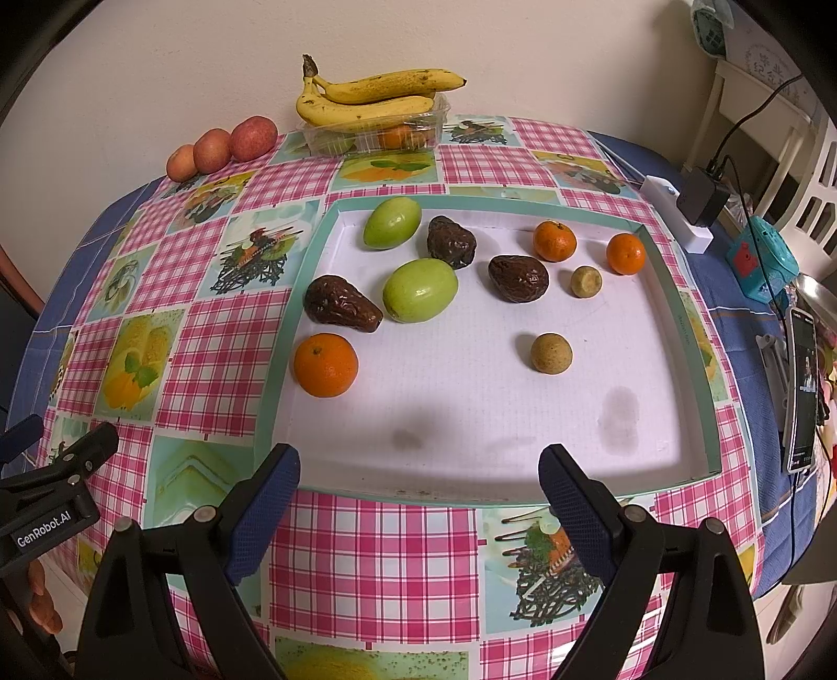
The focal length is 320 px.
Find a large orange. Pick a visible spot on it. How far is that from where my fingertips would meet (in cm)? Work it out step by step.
Where the fingertips would meet: at (419, 447), depth ≈ 12.9 cm
Large orange: at (324, 360), depth ≈ 17.6 cm
Forward = object depth - fingertip depth = 17.6 - 12.9 = 4.7 cm
Right of the fingertips ≈ -5.4 cm
Down from the fingertips ≈ -3.6 cm
Distance = sqrt(forward^2 + right^2 + down^2) = sqrt(4.7^2 + (-5.4)^2 + (-3.6)^2) = 8.0 cm
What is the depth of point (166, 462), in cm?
17.8
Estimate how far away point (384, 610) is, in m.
0.14
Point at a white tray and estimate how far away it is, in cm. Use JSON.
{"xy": [445, 414], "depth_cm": 18.9}
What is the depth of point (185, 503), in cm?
16.5
